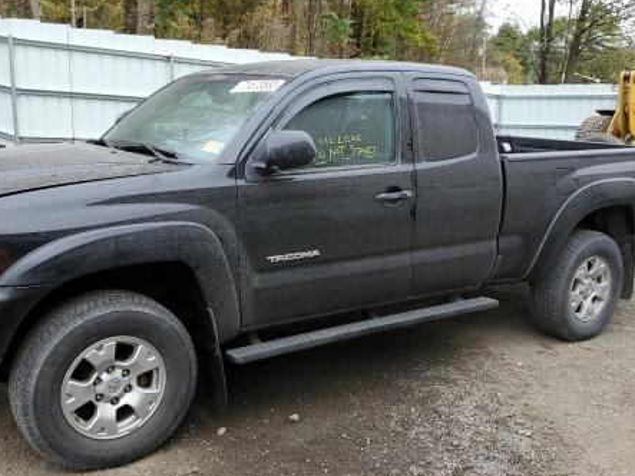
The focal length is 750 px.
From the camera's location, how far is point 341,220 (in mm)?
4088

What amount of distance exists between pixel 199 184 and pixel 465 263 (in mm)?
1948

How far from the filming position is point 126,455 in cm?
349

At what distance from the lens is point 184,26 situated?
20.8 m

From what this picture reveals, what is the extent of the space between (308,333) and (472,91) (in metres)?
2.01

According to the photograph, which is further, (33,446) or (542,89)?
(542,89)

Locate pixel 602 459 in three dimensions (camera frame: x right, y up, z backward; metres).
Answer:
(1.46, -1.13, -3.82)

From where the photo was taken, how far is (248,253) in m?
3.78

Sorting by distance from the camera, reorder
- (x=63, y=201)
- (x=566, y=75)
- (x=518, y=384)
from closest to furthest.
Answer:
(x=63, y=201)
(x=518, y=384)
(x=566, y=75)

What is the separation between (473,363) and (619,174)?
1.85 meters

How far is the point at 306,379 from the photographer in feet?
15.4

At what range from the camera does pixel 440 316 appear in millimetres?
4650

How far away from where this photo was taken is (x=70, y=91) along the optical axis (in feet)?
43.9

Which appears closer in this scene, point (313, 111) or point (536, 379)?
point (313, 111)

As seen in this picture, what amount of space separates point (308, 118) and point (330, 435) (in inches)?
67.6

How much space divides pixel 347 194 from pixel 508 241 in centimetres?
144

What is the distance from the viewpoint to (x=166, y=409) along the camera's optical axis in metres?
3.59

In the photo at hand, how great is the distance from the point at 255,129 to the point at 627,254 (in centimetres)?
348

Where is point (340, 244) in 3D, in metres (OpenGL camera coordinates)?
(0.13, -0.04, -4.11)

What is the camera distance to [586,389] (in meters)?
4.72

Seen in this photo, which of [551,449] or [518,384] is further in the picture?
[518,384]

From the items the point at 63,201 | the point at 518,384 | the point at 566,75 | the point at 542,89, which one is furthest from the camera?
the point at 566,75

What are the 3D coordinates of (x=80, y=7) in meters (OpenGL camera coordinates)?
(-7.06, 6.86, -22.29)
